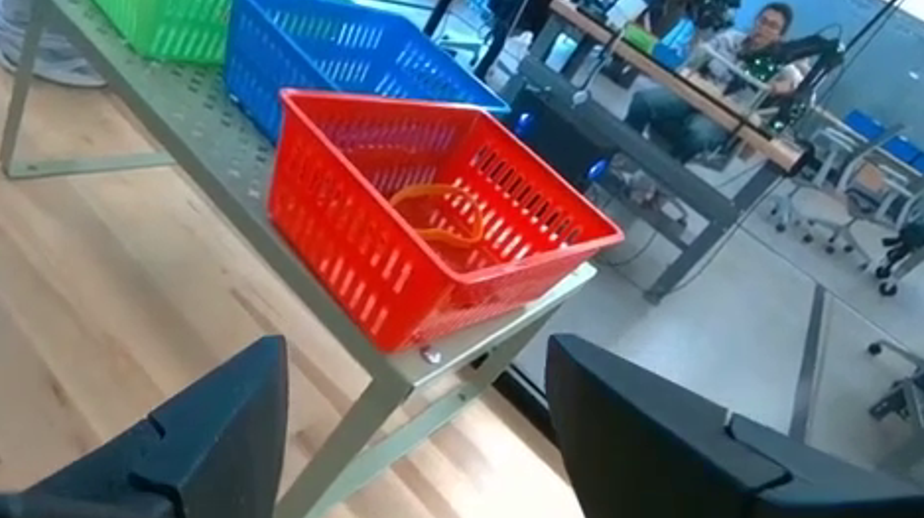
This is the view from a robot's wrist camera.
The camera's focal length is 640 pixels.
the red basket at pixel (367, 146) offset from the fingertips along pointing direction = 8 in.
the red basket at pixel (367, 146) side relative to gripper (left/right) = Left.
